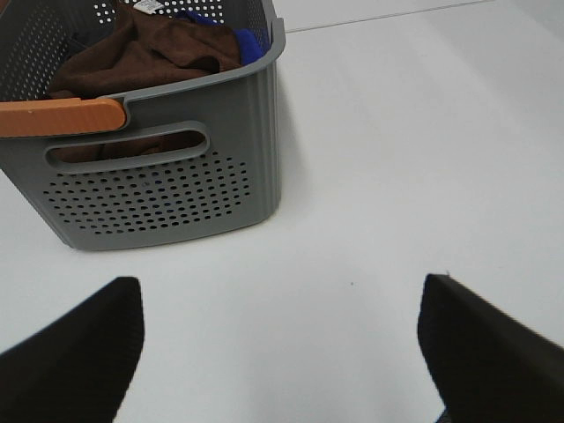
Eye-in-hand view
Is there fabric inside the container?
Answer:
Yes, there is crumpled fabric inside it.
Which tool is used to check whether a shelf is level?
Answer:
A spirit level
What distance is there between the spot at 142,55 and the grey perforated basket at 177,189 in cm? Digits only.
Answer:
21.6
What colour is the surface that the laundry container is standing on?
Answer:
White
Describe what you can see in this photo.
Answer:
A plastic basket with slotted sides holds some crumpled fabric and sits on a plain, pale surface. Dark gripper fingers show at the bottom edge, and most of the surface is empty.
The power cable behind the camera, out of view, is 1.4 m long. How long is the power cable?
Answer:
1.4 m
